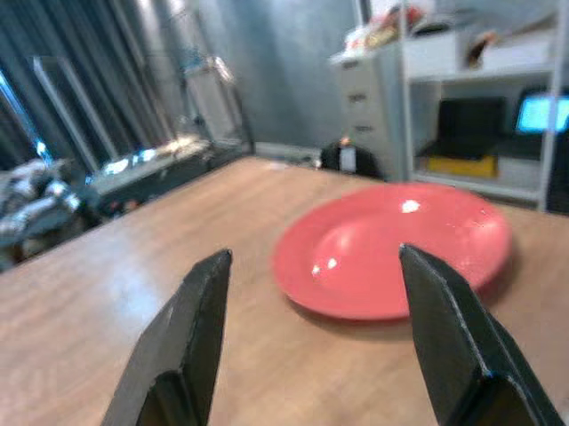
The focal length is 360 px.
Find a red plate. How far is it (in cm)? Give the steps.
Position in the image: (336, 266)
Opposite edges: (282, 290), (498, 212)
Apparent size = √((498 − 282)² + (290 − 212)²) = 230 px
Real size ≈ 21.5 cm
Depth = focal length × real size ÷ apparent size = 360 × 21.5 ÷ 230 = 33.7 cm
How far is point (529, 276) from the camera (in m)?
0.276
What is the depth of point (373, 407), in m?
0.219
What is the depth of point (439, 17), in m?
1.261
